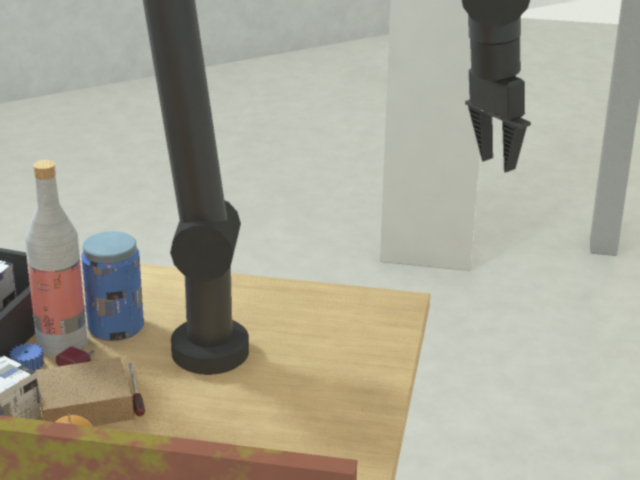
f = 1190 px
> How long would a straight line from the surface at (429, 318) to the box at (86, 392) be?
My estimate is 6.0 ft.
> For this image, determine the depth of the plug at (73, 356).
Maybe 5.8 ft.
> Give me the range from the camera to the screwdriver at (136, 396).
5.5 ft, roughly.
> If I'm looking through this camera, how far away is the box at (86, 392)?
That's 5.4 ft.
